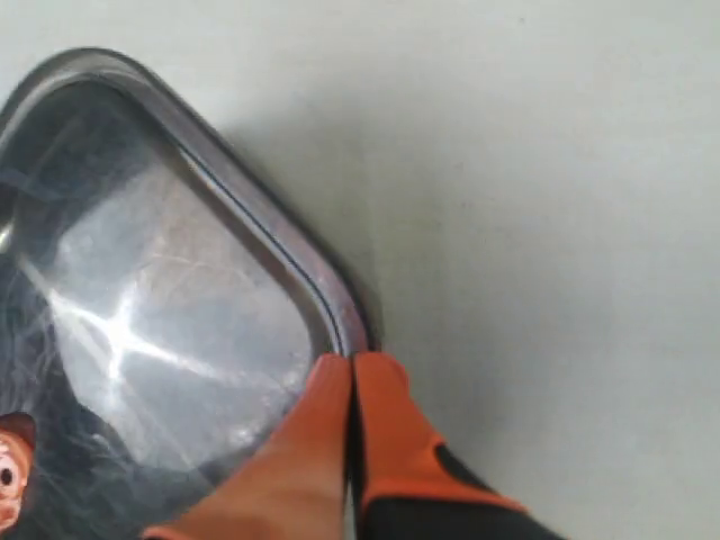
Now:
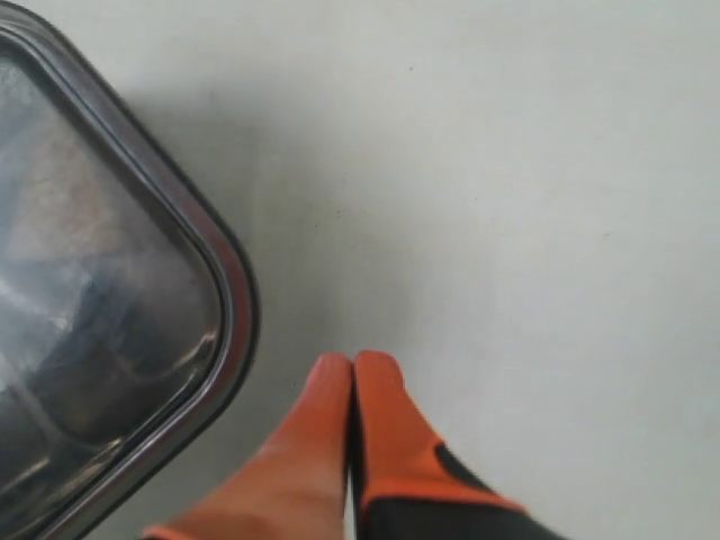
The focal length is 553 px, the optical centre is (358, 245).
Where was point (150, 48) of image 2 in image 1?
[241, 70]
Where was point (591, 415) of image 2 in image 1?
out of view
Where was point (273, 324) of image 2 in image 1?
[408, 337]
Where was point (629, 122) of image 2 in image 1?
out of view
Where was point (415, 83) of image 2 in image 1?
[530, 38]
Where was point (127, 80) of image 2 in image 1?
[225, 107]
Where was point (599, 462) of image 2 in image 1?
out of view
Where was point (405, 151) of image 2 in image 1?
[530, 118]
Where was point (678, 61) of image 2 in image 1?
out of view
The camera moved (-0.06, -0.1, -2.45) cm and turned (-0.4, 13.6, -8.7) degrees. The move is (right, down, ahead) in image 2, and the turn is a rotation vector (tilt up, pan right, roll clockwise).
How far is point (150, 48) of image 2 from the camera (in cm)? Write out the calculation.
Match in image 1: (241, 70)
Lens distortion: small
Corrected for the turn = (241, 70) rotated by (0.4, -13.6, 8.7) degrees = (125, 25)
Parallax in x = 125 - 150 = -25 px
Pixels from centre = 125 - 358 = -233 px
Depth = (focal length * move right - pixels from centre * move ahead) / parallax = (553 * (-0.06) - (-233) * (-2.45)) / (-25) = (-33.18 - 570.85) / (-25) = -604.03 / (-25) = 24.2 cm
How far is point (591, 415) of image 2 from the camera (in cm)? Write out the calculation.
Match in image 1: out of view, so can't triangulate
Estimated depth: about 23.4 cm
